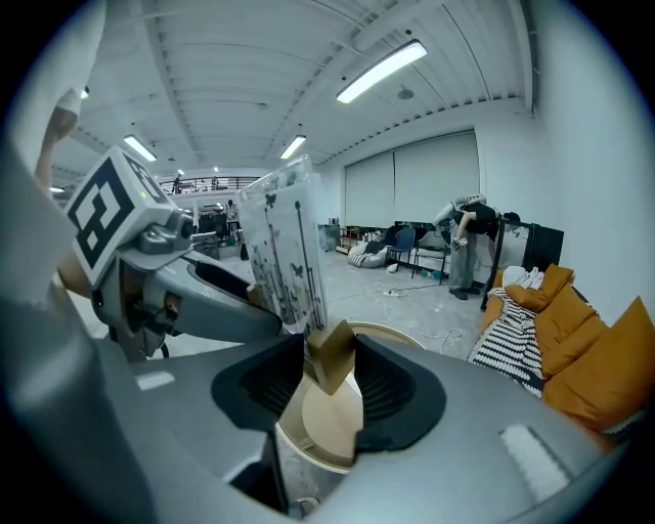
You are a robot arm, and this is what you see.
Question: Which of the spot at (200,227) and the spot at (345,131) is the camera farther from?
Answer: the spot at (200,227)

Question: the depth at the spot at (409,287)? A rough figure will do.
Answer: 2.0 m

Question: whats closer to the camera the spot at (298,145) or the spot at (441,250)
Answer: the spot at (441,250)

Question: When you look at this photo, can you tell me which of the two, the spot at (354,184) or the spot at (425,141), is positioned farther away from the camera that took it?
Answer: the spot at (354,184)

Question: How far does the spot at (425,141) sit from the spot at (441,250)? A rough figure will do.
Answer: 2.1 m

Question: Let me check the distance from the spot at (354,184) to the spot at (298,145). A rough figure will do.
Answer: 1.9 m

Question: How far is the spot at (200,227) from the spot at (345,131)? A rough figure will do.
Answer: 4.8 m

